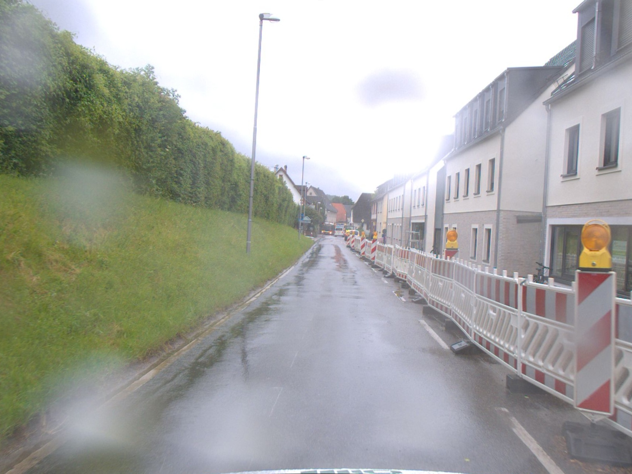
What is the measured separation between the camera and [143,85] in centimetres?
1952

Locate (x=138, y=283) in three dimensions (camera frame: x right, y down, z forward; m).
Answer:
(-2.67, 0.67, 9.62)

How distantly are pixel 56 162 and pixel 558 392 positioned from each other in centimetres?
1156

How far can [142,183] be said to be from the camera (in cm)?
2077

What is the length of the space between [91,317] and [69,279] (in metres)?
0.86

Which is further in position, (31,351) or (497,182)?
(497,182)

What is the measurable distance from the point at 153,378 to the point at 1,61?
739cm

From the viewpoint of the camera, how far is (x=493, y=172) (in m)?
27.7

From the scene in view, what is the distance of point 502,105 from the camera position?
27.5m

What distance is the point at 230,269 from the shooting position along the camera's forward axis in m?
16.1

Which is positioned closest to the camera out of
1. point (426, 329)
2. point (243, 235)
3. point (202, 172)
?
point (426, 329)

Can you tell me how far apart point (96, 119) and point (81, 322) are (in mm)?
8404

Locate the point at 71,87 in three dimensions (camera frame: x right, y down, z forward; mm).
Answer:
(-5255, -3055, 13679)

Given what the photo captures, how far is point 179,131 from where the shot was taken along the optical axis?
22759mm

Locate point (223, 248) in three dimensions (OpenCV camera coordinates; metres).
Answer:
(-2.66, 0.31, 18.41)

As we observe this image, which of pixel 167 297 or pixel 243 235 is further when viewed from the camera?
pixel 243 235

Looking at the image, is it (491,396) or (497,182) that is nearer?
(491,396)

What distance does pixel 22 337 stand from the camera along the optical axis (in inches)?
229

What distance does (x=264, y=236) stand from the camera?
32.4m

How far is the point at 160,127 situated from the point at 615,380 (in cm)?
1901

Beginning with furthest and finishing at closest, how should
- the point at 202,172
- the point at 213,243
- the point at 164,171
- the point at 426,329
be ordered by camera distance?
the point at 202,172 > the point at 164,171 > the point at 213,243 > the point at 426,329

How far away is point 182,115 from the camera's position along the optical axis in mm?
22972

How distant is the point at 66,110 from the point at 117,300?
704cm
